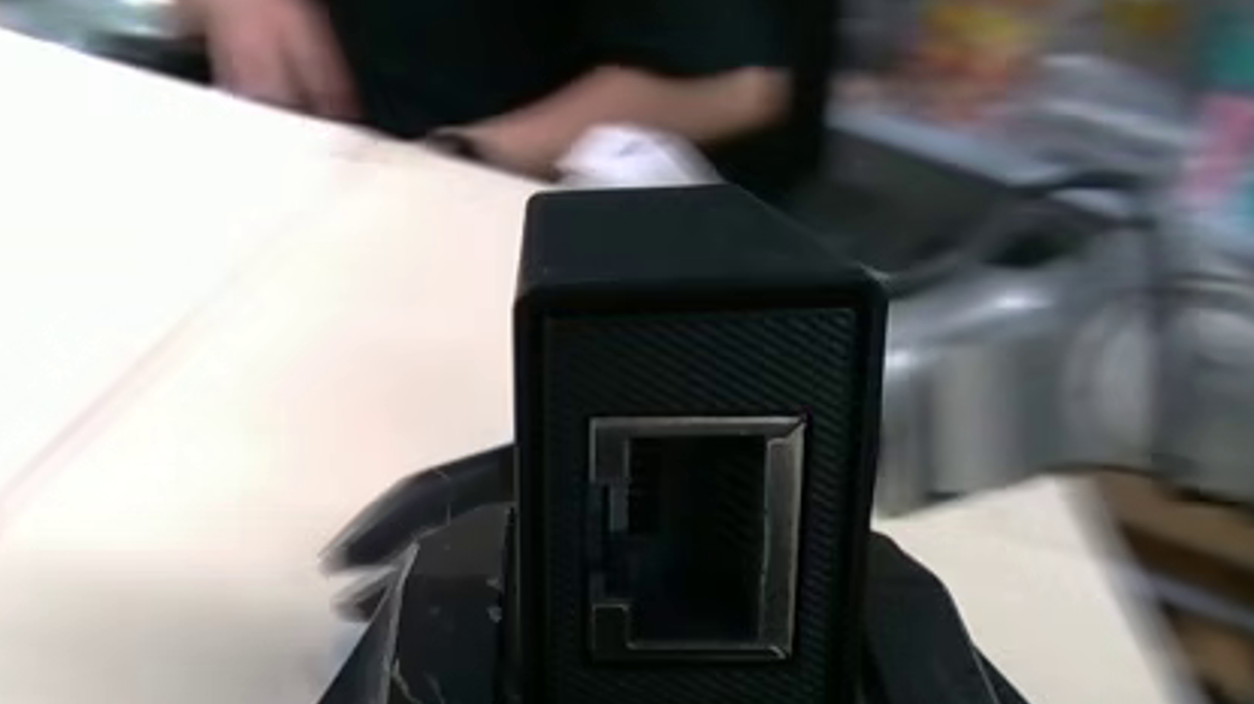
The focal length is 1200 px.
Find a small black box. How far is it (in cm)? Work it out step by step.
Position in the image: (699, 355)
Edge pixels: (518, 661), (856, 661)
Size in the image = 856 - 518 = 338 px
Physical size ≈ 2.0 cm
Distance from the camera = focal length * physical size / size in the image = 1200 * 2.0 / 338 = 7.1 cm
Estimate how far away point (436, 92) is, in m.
0.90
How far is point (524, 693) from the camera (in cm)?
7.2
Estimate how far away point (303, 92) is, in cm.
88.9
